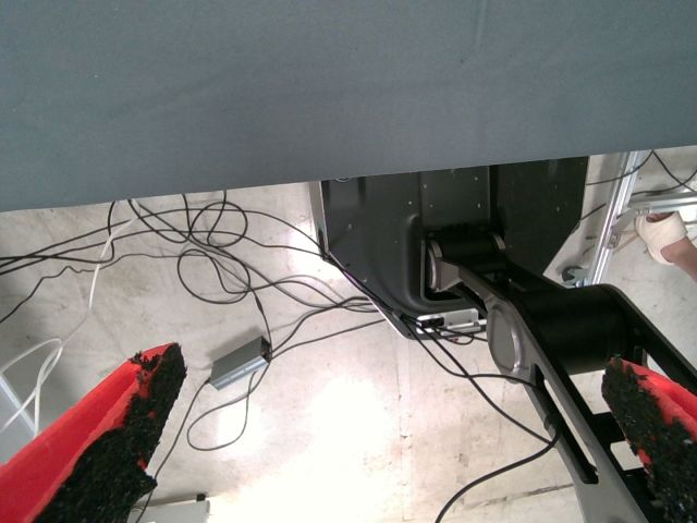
Give me the depth of the point at (141, 104). Answer: 24.2 centimeters
How far is the point at (141, 104) from the point at (448, 159)? Answer: 19.2 centimeters
So how far is the point at (113, 270) from the point at (643, 243)? Answer: 168.5 centimeters
what depth is the point at (643, 243) at Answer: 144.8 centimeters
